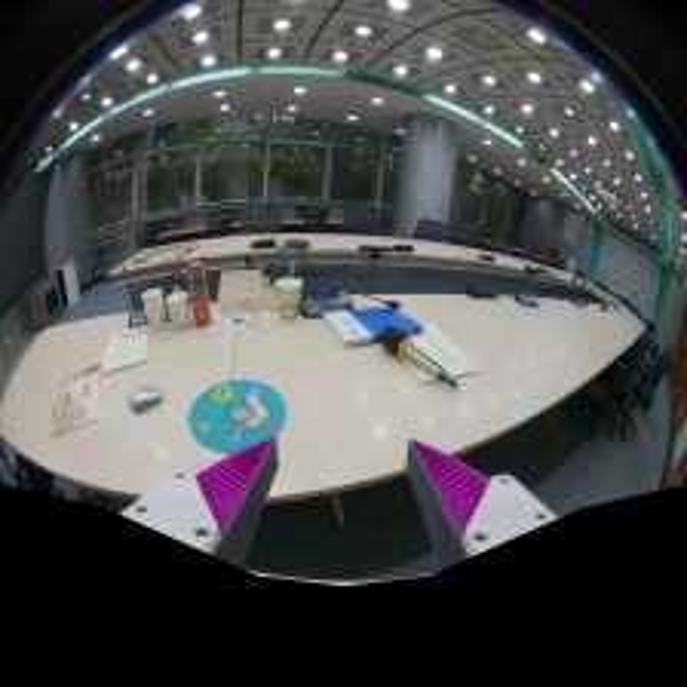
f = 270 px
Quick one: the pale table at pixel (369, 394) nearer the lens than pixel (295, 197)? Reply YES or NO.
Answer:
YES
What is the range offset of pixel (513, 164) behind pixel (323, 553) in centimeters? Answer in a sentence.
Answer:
That's about 377 centimeters.
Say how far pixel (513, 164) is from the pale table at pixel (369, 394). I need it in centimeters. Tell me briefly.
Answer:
Around 754 centimeters, point to point.
